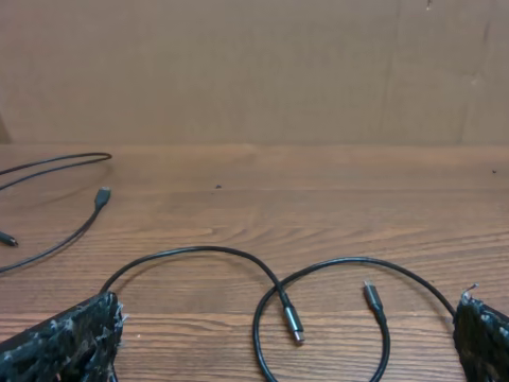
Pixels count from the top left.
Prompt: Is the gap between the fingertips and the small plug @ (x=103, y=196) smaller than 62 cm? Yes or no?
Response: Yes

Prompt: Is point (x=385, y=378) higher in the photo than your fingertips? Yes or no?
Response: No

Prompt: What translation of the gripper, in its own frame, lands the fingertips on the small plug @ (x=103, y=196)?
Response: Left 25.0 cm, down 13.2 cm, forward 32.9 cm

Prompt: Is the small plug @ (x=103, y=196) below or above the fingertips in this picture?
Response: Above

